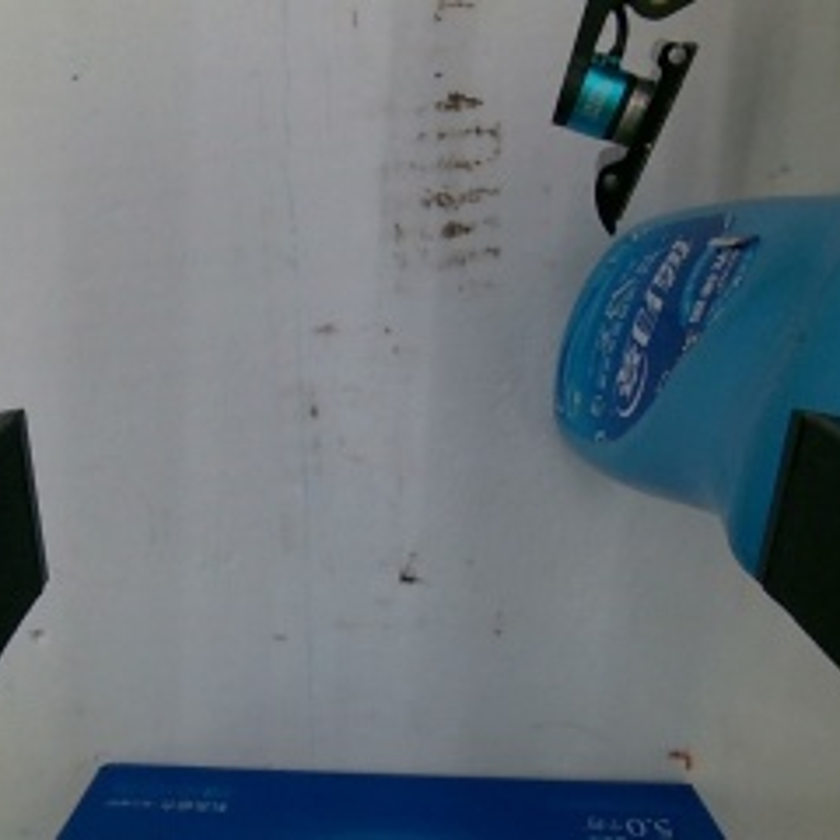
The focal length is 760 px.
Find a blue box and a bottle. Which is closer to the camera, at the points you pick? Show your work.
Blue box: pixel (148, 799), depth ≈ 29.8 cm
Bottle: pixel (768, 306), depth ≈ 15.3 cm
Compare the depths: 15.3 < 29.8
Closer to the camera: bottle
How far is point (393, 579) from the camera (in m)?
0.303
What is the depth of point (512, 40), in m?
0.272
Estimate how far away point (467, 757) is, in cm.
31.4
